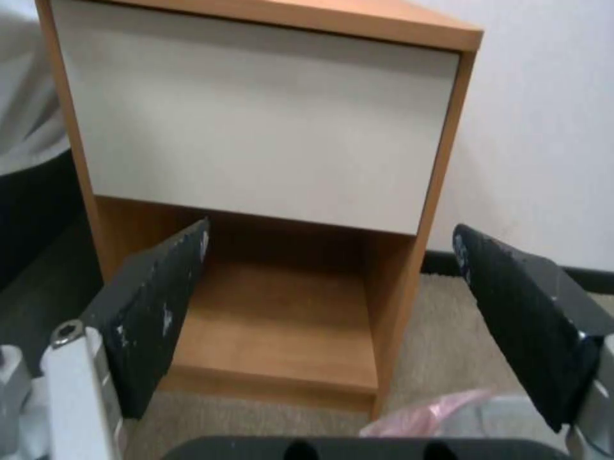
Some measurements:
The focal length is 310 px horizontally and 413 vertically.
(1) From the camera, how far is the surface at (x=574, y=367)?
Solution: 6.9 centimeters
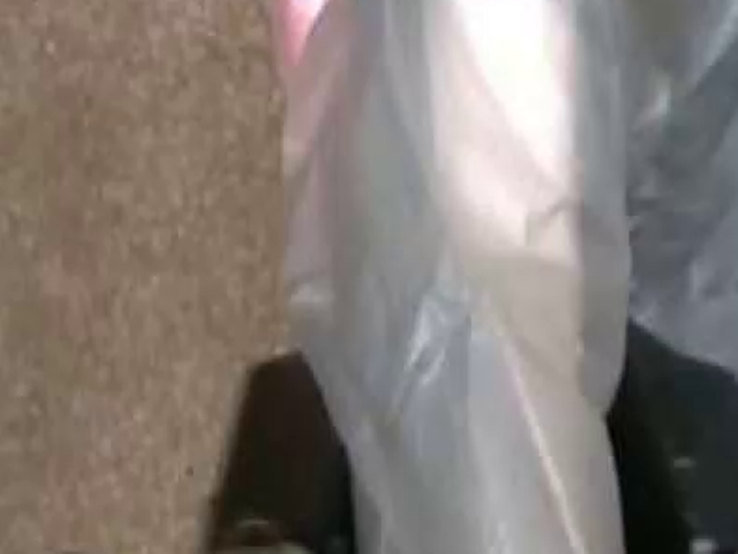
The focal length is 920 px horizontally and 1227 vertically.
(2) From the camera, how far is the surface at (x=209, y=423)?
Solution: 35.0 centimeters
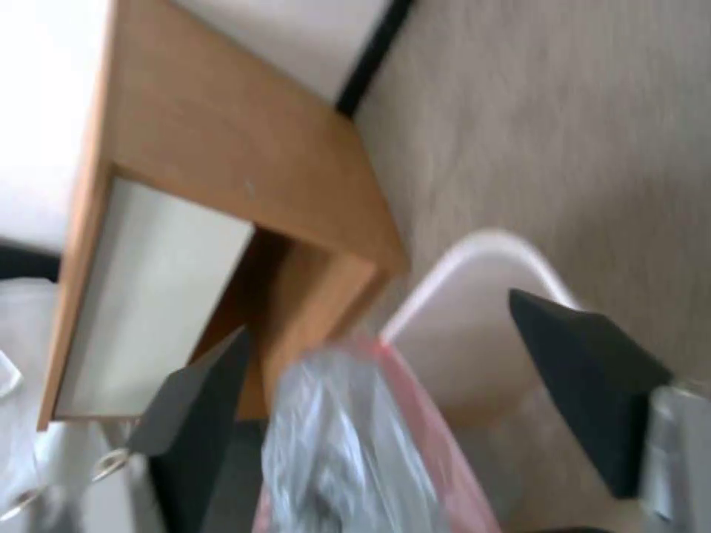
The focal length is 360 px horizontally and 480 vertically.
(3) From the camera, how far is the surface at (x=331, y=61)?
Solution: 67.9 centimeters
